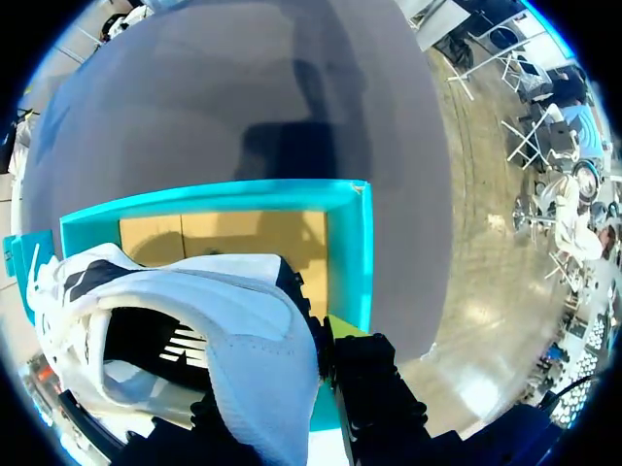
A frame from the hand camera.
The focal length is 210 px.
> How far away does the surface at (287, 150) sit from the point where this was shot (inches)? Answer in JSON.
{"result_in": 10.5}
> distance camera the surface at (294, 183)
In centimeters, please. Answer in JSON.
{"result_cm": 13.8}
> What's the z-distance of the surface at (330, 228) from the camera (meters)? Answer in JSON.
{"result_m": 0.260}
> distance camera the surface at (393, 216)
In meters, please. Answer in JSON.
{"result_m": 0.294}
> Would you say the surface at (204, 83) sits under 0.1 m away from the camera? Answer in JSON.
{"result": false}
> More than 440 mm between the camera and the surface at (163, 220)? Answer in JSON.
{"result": false}
